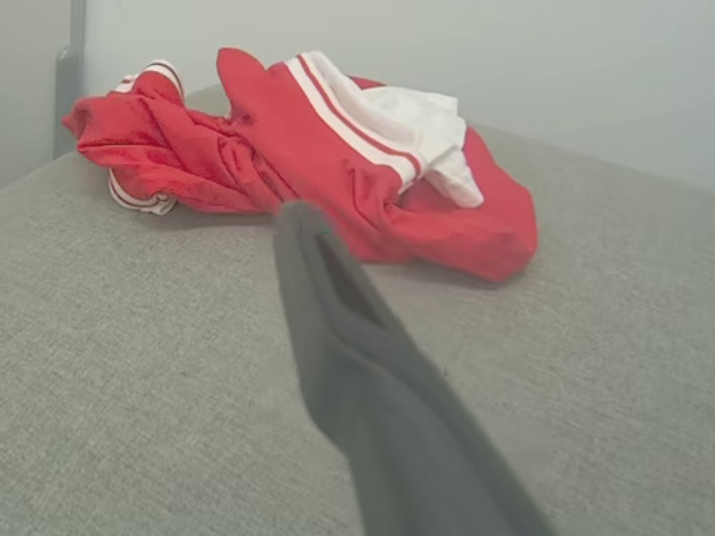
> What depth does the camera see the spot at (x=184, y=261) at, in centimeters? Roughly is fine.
35 cm
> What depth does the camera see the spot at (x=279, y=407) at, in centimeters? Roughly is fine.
29 cm
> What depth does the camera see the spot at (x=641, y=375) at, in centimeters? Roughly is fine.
35 cm
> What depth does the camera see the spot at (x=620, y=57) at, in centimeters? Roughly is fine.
72 cm
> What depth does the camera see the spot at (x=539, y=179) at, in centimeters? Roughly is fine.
50 cm
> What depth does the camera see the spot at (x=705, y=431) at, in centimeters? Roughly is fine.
33 cm
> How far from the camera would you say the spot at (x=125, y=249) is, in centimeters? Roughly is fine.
36 cm
